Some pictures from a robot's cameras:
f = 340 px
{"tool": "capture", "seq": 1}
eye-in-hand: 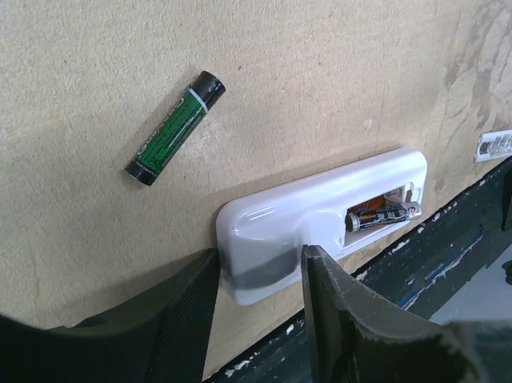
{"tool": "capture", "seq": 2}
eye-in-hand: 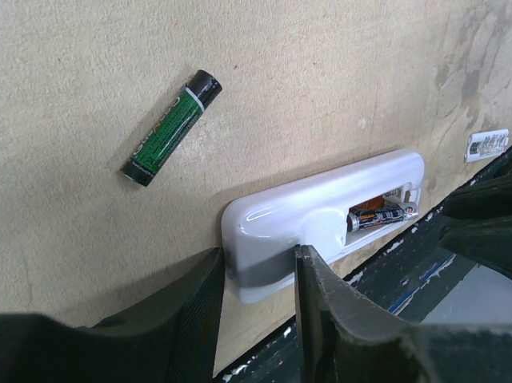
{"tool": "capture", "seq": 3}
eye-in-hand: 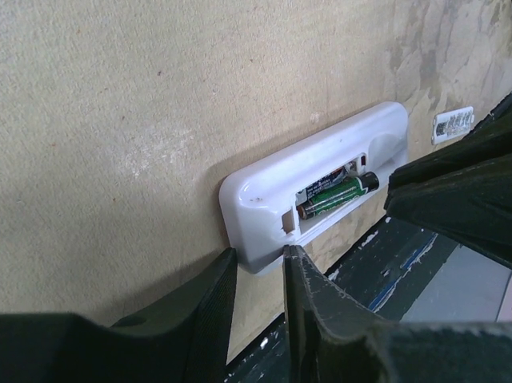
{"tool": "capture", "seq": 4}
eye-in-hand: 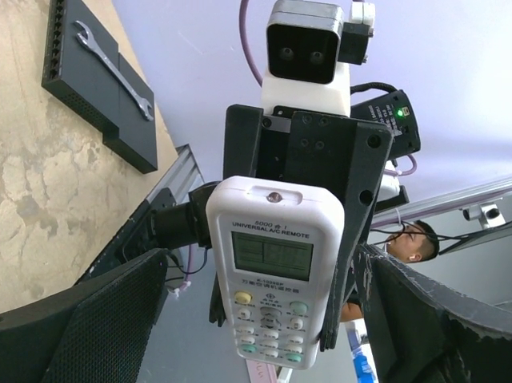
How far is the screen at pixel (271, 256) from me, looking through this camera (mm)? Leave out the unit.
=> 125
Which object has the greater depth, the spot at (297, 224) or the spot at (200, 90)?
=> spot at (200, 90)
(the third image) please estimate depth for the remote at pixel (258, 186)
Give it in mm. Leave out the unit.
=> 136
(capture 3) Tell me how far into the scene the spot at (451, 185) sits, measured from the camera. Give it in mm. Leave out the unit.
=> 136
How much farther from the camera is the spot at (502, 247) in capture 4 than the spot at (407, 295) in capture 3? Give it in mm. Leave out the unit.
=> 2371
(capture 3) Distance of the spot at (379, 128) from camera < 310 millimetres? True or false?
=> True
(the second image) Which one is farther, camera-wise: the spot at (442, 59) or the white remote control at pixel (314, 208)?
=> spot at (442, 59)
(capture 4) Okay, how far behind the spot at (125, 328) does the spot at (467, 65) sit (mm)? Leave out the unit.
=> 546
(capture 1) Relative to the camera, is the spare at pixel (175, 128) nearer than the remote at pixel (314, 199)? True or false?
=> True
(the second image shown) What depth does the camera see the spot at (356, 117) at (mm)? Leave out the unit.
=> 176
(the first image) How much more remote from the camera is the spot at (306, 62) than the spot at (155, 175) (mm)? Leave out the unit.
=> 28
